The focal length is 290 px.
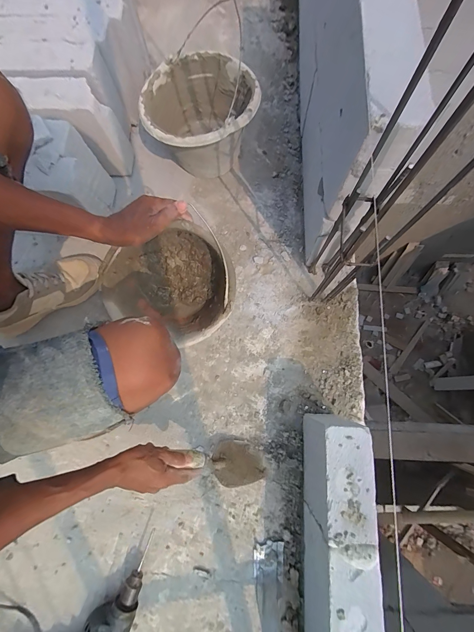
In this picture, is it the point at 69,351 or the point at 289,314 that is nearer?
the point at 69,351

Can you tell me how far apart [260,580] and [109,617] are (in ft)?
0.93

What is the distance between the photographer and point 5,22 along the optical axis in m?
0.62

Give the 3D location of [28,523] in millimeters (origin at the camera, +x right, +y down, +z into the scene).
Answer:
(-244, 243, 339)

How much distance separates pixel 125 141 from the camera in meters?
0.73

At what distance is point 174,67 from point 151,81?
0.250ft

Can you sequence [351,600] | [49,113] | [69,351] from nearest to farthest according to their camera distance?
[69,351] → [351,600] → [49,113]

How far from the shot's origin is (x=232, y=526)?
60.5cm

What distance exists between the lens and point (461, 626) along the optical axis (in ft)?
5.12

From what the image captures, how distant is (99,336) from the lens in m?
0.34

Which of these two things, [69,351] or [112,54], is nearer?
[69,351]

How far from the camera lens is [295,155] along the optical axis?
79.9 cm

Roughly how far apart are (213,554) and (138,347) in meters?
0.52

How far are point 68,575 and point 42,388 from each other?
0.54m

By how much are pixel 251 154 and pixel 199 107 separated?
175 millimetres

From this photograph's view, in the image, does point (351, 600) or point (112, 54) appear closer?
point (351, 600)

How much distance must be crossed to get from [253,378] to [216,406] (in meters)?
0.10

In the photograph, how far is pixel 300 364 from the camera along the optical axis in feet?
2.21

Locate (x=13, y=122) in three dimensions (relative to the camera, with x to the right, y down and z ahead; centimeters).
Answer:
(-28.5, -24.6, 37.0)

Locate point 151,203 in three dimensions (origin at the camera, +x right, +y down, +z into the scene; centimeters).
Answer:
(-13.5, -17.6, 45.6)

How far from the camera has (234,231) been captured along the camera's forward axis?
74.5 centimetres

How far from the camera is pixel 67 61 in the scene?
592 millimetres

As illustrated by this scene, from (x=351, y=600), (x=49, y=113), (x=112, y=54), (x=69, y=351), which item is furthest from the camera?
(x=112, y=54)
